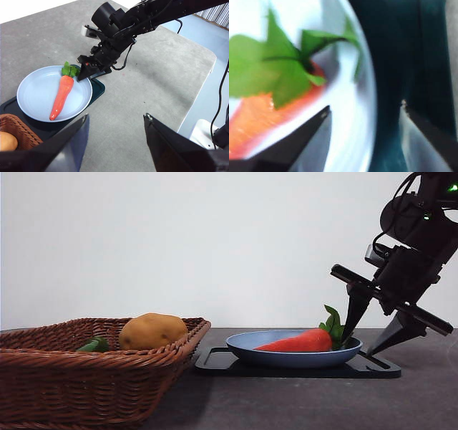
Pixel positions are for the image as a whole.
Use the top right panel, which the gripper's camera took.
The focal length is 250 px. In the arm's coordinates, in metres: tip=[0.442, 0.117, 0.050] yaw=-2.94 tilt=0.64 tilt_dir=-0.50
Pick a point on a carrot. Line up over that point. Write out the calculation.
Carrot: at (245, 125)
Spot straight below the gripper: (371, 122)
Offset right in the picture ~ -0.085 m
Offset up in the picture ~ -0.009 m
Picture right, in the arm's axes = (cos(yaw), sin(yaw)) = (cos(-2.94), sin(-2.94)) = (-0.980, -0.200)
Picture up, in the arm's axes = (-sin(yaw), cos(yaw)) = (0.200, -0.980)
Move = offset right * picture right + offset up * picture up = -0.085 * (-0.980, -0.200) + (-0.009) * (0.200, -0.980) = (0.082, 0.026) m
New position = tip + move = (0.442, 0.117) + (0.082, 0.026) = (0.524, 0.143) m
Distance to move = sqrt(0.082**2 + 0.026**2) = 0.086 m
Lined up to begin with (within 0.02 m)? 0.086 >= 0.02, so no
